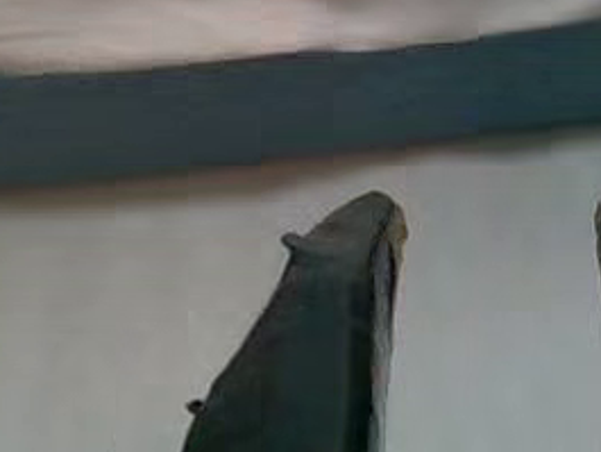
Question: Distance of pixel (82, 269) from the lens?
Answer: roughly 96.9 centimeters

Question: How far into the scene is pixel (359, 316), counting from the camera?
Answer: roughly 7.6 centimeters

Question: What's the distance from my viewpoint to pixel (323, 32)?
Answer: roughly 80.3 centimeters

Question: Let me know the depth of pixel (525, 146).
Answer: roughly 94.7 centimeters

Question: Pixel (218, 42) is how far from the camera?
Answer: roughly 81.7 centimeters

